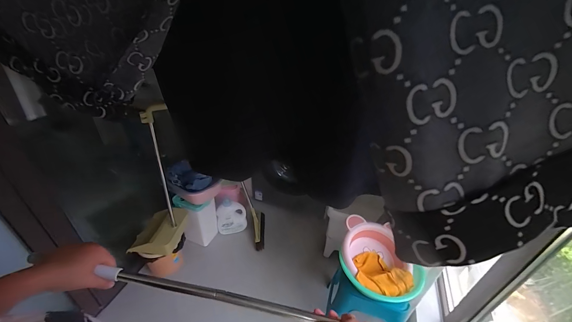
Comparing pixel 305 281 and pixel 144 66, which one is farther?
pixel 305 281

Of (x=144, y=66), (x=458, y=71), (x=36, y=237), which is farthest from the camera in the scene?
(x=36, y=237)

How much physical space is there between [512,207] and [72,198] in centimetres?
188.5

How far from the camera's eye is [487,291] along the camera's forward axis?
97.3 centimetres

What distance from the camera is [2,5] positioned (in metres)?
0.137

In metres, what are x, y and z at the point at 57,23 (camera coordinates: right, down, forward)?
(-0.125, -0.075, 0.138)

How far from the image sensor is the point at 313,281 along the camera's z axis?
1522mm

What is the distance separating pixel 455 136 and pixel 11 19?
223 millimetres

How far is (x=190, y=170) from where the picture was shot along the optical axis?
1403 millimetres

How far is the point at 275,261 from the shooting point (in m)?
1.576

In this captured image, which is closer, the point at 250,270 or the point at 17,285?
the point at 17,285

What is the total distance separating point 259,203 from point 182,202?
592 millimetres

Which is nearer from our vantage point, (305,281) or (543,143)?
(543,143)

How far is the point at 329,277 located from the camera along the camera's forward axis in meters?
1.512

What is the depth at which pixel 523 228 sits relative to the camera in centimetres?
7.5

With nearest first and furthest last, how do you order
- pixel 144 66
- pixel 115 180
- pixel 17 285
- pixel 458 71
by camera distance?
pixel 458 71 → pixel 144 66 → pixel 17 285 → pixel 115 180

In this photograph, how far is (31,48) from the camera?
0.477 feet

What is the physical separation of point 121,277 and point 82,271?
0.061 meters

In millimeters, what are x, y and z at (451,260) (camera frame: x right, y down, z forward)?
(52, 31, 79)

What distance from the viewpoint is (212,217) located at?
4.929ft

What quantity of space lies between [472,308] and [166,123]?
187.4 cm

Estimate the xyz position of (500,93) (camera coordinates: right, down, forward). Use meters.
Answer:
(0.058, -0.018, 0.068)

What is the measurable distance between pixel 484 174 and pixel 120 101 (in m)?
0.200
